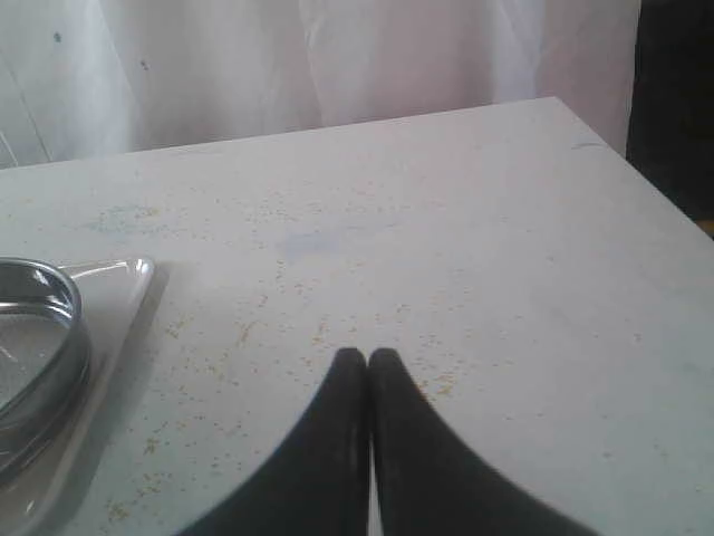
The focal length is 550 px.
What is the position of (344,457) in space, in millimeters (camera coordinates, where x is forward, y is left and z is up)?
(77, 2, -29)

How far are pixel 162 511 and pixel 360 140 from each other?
0.469m

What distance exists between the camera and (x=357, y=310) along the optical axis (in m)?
0.393

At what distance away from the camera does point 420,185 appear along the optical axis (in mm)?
542

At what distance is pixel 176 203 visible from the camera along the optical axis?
56.8 cm

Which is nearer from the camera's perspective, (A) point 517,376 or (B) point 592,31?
(A) point 517,376

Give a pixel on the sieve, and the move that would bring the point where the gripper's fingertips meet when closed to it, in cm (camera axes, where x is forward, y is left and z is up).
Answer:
[39,334], offset (28.2, 23.0, -3.1)

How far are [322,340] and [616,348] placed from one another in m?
0.183

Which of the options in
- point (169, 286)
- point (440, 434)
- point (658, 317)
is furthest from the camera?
point (169, 286)

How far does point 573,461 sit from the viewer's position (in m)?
0.276

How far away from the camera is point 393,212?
50.2 cm

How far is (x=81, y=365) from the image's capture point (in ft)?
1.120

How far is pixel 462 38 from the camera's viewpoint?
716 millimetres

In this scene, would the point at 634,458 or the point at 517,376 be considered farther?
the point at 517,376

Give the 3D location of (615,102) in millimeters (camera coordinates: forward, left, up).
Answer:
(758, -354, 195)

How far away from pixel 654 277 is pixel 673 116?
477 mm

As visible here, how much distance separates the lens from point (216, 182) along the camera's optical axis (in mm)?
601

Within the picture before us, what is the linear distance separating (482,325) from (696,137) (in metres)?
0.595
